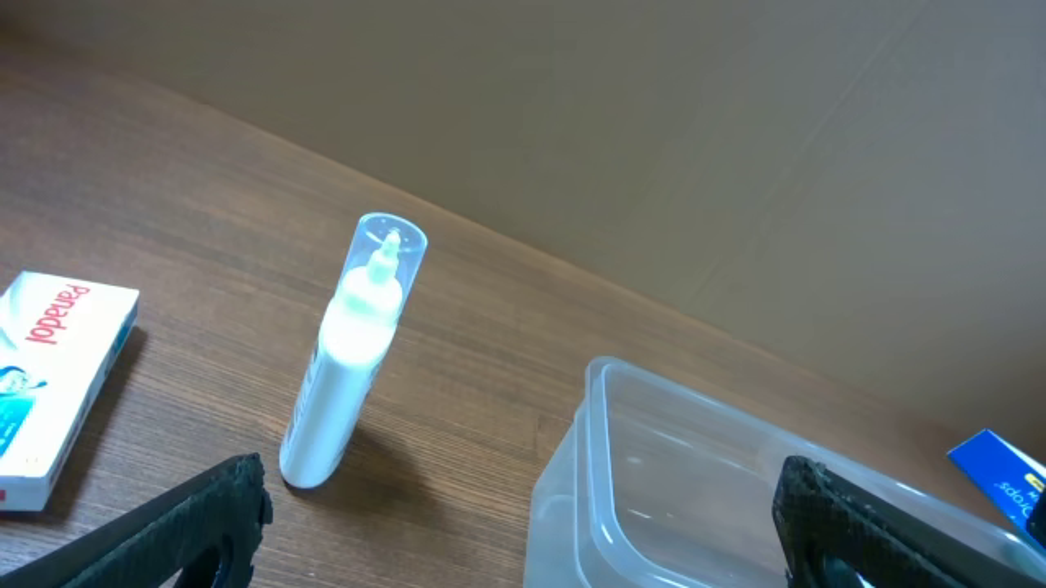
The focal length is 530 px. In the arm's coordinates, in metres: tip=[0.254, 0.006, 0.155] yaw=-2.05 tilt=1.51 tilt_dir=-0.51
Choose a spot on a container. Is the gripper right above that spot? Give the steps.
Container: at (656, 487)
Where the gripper would land: below the image
Error right in the image ≈ 0.148 m
Error up in the image ≈ 0.150 m
Image right, in the arm's axes = (cos(yaw), sin(yaw)) = (cos(-2.05), sin(-2.05)) = (-0.461, -0.887)
Image up, in the arm's axes = (-sin(yaw), cos(yaw)) = (0.887, -0.461)
Move = error right · image right + error up · image up = 0.148 · (-0.461, -0.887) + 0.150 · (0.887, -0.461) = (0.065, -0.200) m
New position = tip + move = (0.254, 0.006) + (0.065, -0.200) = (0.319, -0.194) m
Distance to move = √(0.065² + (-0.200)²) = 0.210 m
Lined up (within 0.02 m)? 0.210 ≥ 0.02, so no
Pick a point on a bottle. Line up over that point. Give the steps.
Bottle: at (386, 252)
Where the gripper would land: below the image
Error right in the image ≈ -0.043 m
Error up in the image ≈ 0.135 m
Image right, in the arm's axes = (cos(yaw), sin(yaw)) = (cos(-2.05), sin(-2.05)) = (-0.461, -0.887)
Image up, in the arm's axes = (-sin(yaw), cos(yaw)) = (0.887, -0.461)
Move = error right · image right + error up · image up = -0.043 · (-0.461, -0.887) + 0.135 · (0.887, -0.461) = (0.140, -0.024) m
New position = tip + move = (0.254, 0.006) + (0.140, -0.024) = (0.394, -0.018) m
Distance to move = √(0.140² + (-0.024)²) = 0.142 m
Already lined up (within 0.02 m)? 0.142 ≥ 0.02, so no
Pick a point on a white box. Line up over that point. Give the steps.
White box: at (67, 317)
Where the gripper would land: below the image
Error right in the image ≈ -0.171 m
Error up in the image ≈ 0.143 m
Image right, in the arm's axes = (cos(yaw), sin(yaw)) = (cos(-2.05), sin(-2.05)) = (-0.461, -0.887)
Image up, in the arm's axes = (-sin(yaw), cos(yaw)) = (0.887, -0.461)
Move = error right · image right + error up · image up = -0.171 · (-0.461, -0.887) + 0.143 · (0.887, -0.461) = (0.206, 0.086) m
New position = tip + move = (0.254, 0.006) + (0.206, 0.086) = (0.460, 0.092) m
Distance to move = √(0.206² + 0.086²) = 0.223 m
Already lined up (within 0.02 m)? 0.223 ≥ 0.02, so no
